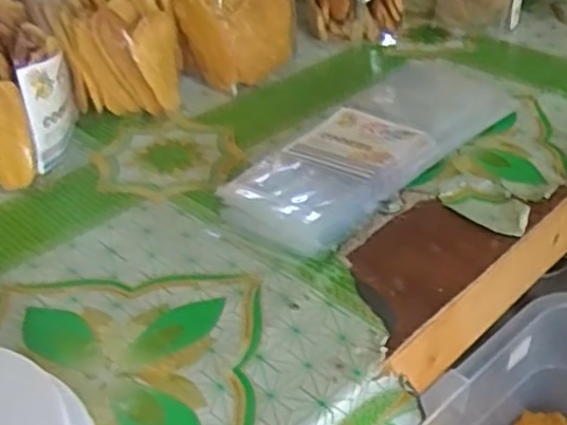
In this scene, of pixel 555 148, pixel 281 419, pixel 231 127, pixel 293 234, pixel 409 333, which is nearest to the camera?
pixel 281 419

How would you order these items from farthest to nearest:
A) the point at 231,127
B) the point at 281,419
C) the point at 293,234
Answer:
the point at 231,127
the point at 293,234
the point at 281,419

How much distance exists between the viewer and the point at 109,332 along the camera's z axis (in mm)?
411

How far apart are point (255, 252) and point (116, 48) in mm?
207

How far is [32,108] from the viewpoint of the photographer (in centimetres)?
49.9

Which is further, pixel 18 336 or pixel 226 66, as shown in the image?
pixel 226 66

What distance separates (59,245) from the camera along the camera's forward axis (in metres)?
0.483

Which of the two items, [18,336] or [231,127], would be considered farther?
[231,127]

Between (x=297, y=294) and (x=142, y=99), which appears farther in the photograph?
(x=142, y=99)

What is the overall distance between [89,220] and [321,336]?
0.639ft

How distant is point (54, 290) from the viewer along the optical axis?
1.458 ft

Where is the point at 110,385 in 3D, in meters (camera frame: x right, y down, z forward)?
(-0.085, 0.088, 0.382)

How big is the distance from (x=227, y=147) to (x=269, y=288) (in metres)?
0.166

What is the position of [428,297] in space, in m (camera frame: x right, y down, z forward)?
(0.083, 0.048, 0.405)

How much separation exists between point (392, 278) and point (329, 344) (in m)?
0.062

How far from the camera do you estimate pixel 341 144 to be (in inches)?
20.32

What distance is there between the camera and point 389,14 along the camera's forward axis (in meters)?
0.686

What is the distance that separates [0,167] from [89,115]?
0.098 meters

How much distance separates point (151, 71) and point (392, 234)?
0.780 ft

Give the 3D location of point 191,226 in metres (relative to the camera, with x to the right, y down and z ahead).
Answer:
(-0.056, 0.010, 0.483)

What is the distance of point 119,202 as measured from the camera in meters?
0.518

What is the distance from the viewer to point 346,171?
0.476m

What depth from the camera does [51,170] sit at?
1.753 feet
